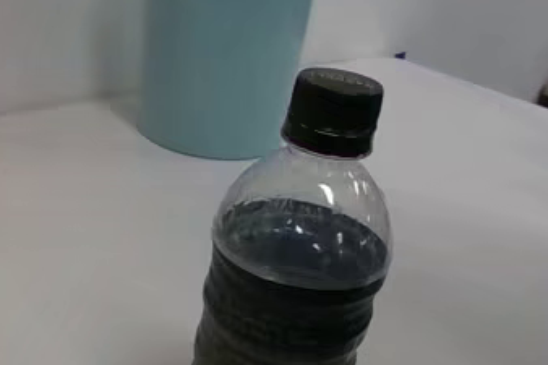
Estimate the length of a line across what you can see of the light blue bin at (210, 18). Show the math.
Real span ~ 14.3 cm
Endpoints: (146, 12), (304, 29)
Span in the image = sqrt((304 - 146)**2 + (29 - 12)**2) = 159 px
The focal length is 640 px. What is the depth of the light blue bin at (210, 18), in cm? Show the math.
Depth = focal length * real span / span in the image = 640 * 14.3 / 159 = 57.6 cm
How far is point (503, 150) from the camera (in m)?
0.71
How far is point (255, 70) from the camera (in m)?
0.56
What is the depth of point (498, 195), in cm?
60.4
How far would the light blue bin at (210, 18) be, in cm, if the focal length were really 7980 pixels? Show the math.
Depth = focal length * real span / span in the image = 7980 * 14.3 / 159 = 717.7 cm
